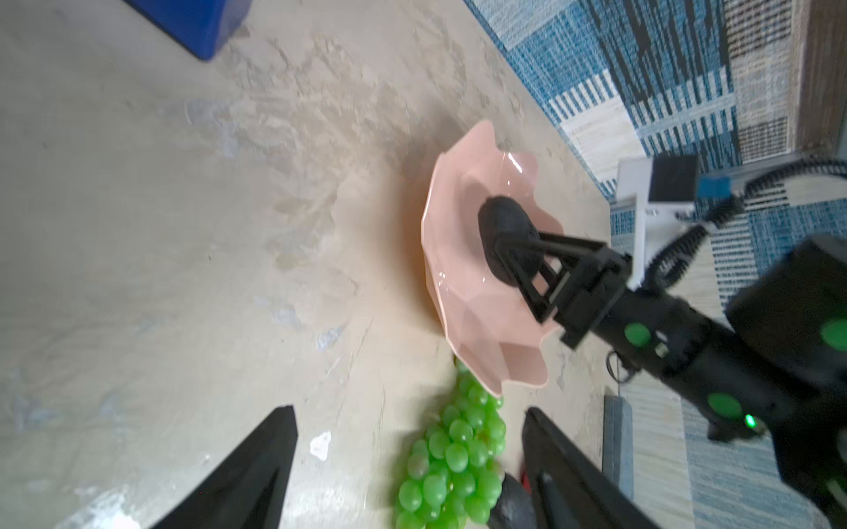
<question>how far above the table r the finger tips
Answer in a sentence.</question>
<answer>The drop is 139 mm.</answer>
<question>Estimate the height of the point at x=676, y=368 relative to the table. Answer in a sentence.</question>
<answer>Its height is 178 mm.</answer>
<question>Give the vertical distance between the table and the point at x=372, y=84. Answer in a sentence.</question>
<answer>Its height is 0 mm.</answer>
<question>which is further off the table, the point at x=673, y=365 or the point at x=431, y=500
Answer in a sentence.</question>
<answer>It's the point at x=673, y=365.</answer>
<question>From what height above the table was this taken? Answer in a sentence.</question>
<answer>The camera is at 216 mm.</answer>
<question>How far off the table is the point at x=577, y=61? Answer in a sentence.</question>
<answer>It's 70 mm up.</answer>
